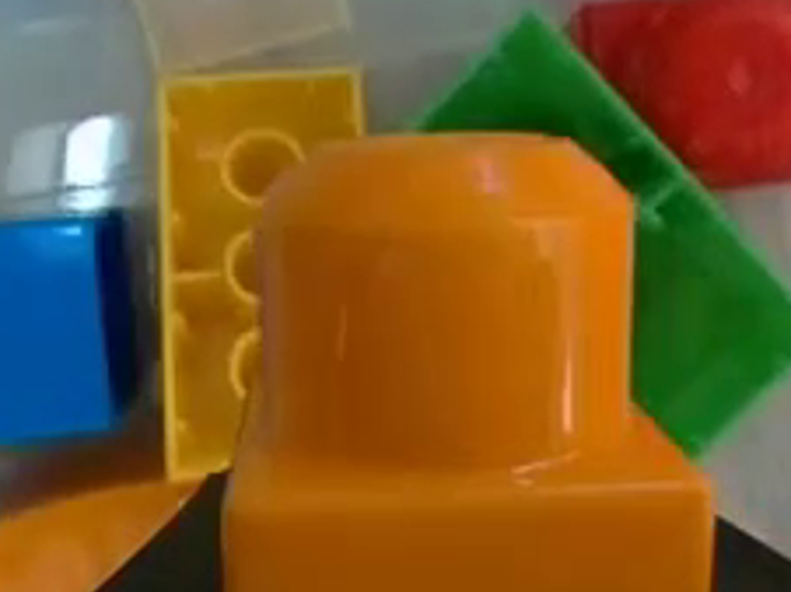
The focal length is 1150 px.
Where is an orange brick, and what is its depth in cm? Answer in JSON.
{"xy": [446, 523], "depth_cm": 7.2}
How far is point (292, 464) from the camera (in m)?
0.08
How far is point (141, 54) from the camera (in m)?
0.19
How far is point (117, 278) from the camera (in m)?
0.17
